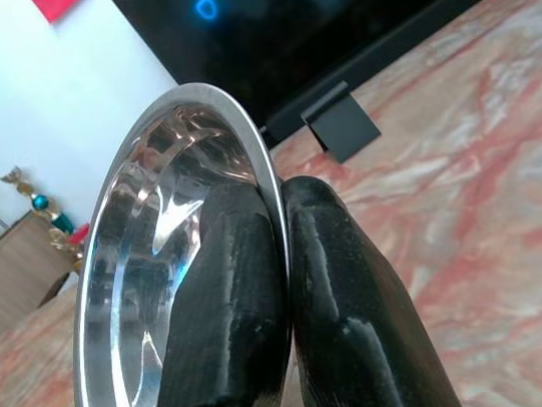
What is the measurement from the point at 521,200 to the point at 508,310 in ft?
0.310

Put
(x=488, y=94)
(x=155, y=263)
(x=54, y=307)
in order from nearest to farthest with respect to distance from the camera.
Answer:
(x=155, y=263) → (x=488, y=94) → (x=54, y=307)

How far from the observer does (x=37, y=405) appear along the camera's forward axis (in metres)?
0.539

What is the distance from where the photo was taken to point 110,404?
16.8 cm

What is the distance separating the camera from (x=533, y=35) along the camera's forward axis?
1.530 ft

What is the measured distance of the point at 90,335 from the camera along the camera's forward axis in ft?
0.595

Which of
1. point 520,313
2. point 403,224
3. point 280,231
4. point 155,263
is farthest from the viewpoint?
point 403,224

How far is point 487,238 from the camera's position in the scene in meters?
0.284

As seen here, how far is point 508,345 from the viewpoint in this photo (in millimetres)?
218

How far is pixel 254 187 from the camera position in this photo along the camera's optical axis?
0.092 m

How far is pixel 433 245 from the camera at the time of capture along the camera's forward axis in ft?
1.022

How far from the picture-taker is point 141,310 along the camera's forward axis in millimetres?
185

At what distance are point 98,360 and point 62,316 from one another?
2.347ft

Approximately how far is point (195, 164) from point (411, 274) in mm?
207

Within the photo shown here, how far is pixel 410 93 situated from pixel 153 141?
481 millimetres

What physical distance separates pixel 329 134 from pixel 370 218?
0.173 metres

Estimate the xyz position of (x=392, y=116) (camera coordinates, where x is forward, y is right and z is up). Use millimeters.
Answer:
(542, 159, 115)

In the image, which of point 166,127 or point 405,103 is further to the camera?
point 405,103

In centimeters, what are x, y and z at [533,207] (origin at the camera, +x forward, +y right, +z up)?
(28.0, 17.9, -0.2)

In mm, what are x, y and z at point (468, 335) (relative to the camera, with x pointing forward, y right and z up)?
(237, 115, -77)

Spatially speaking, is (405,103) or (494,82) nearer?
(494,82)

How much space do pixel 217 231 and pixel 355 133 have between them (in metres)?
0.476

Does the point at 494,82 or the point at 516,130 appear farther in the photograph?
the point at 494,82
